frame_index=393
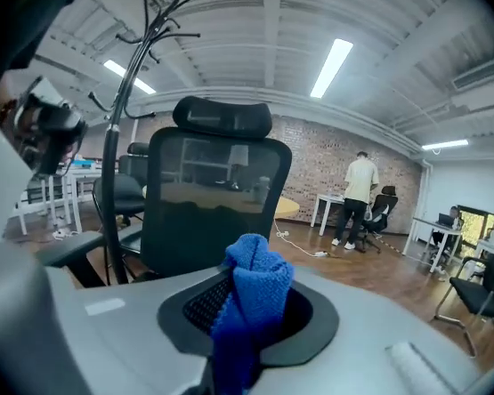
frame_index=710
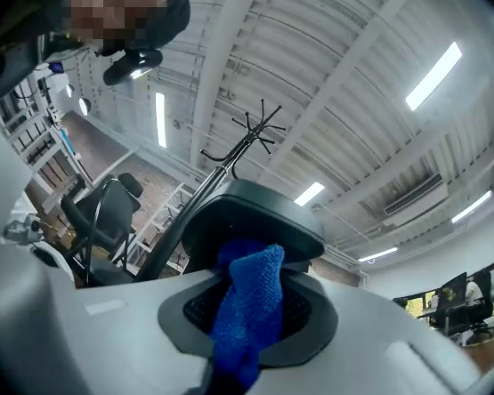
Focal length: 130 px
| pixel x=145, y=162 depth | 10.4 feet |
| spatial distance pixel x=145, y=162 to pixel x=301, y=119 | 12.8 feet |
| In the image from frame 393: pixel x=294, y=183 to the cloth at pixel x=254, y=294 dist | 9.6 feet |
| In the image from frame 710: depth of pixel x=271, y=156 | 8.6 feet |
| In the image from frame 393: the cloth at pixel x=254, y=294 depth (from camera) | 0.2 feet |
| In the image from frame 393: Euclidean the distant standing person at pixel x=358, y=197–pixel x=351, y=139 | 5.7 feet |
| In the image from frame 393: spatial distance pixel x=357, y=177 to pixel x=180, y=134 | 7.7 feet |
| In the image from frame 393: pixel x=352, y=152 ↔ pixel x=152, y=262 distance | 12.4 feet |
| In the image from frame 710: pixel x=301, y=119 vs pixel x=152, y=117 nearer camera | Pixel x=301, y=119 |
